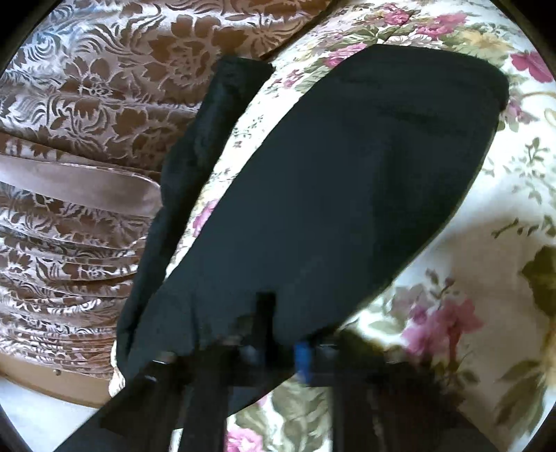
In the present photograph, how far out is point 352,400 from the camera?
4.8 centimetres

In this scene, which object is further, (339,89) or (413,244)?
(339,89)

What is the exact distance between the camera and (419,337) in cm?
6.3

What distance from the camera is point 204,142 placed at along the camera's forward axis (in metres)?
0.285

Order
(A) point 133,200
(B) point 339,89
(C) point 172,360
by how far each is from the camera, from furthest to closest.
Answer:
(A) point 133,200 > (B) point 339,89 > (C) point 172,360

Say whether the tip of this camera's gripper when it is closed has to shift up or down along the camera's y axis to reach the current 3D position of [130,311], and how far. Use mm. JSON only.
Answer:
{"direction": "down", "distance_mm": 95}

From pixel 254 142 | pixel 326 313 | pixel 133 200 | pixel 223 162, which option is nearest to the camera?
pixel 326 313

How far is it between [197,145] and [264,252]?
24.8 cm

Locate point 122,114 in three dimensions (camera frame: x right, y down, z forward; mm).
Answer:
(-284, -235, 265)

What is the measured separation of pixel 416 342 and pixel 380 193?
6.7 cm

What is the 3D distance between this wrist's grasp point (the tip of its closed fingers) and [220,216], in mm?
99

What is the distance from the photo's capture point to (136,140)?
1.035 ft

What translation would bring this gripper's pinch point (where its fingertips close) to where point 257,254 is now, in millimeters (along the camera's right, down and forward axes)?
(-14, -29, 12)

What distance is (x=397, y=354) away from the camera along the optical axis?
0.222ft

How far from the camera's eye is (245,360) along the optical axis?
0.235ft

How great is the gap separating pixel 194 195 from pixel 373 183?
0.257 m

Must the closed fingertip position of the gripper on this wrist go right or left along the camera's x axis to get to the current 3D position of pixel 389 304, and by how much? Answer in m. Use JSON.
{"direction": "right", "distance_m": 0.046}

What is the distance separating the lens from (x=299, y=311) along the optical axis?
105 millimetres

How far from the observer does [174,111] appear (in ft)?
1.071

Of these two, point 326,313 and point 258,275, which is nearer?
point 326,313

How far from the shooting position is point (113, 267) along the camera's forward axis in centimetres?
46.3

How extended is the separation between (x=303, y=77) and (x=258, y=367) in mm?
261

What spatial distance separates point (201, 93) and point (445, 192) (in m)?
0.450

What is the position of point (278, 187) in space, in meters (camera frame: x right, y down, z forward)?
(0.002, -0.037, 0.140)

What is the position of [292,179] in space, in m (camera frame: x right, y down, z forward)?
(0.010, -0.040, 0.133)

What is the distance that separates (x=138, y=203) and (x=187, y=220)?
193 mm

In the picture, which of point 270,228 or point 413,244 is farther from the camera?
point 270,228
